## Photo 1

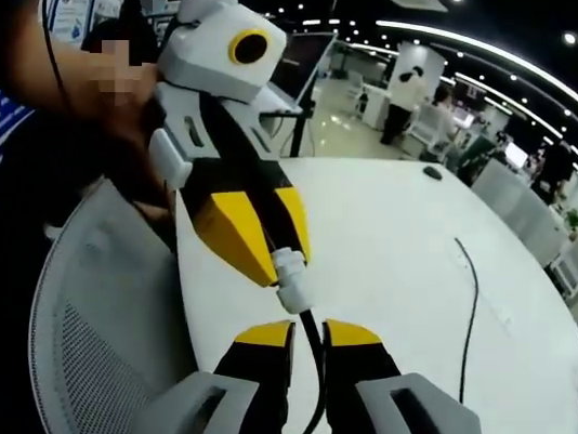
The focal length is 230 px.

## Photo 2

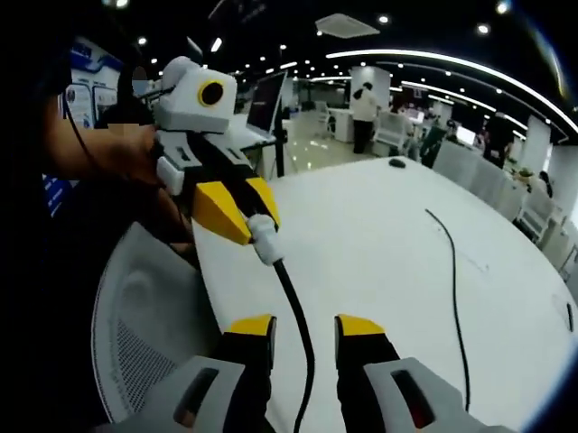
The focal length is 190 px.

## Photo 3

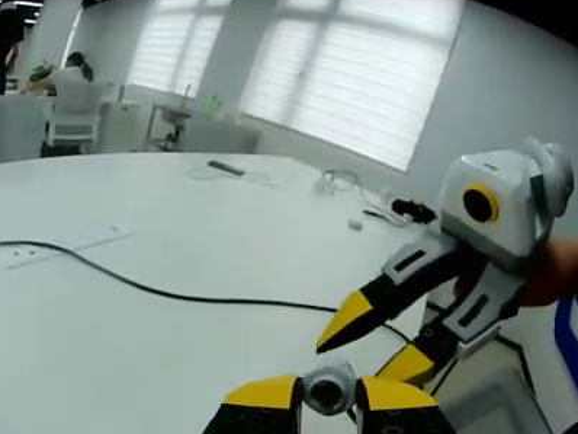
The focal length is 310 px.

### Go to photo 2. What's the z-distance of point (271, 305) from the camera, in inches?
11.9 inches

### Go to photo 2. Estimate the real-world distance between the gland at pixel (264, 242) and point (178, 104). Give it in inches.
5.5 inches

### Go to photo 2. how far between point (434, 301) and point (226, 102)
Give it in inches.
18.1 inches

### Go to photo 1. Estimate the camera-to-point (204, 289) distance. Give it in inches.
12.3 inches

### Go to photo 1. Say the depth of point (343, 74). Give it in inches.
190.7 inches

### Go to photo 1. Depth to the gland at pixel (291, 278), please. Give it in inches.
4.2 inches

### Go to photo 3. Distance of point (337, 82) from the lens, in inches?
98.3 inches

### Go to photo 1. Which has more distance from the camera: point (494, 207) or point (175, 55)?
point (494, 207)

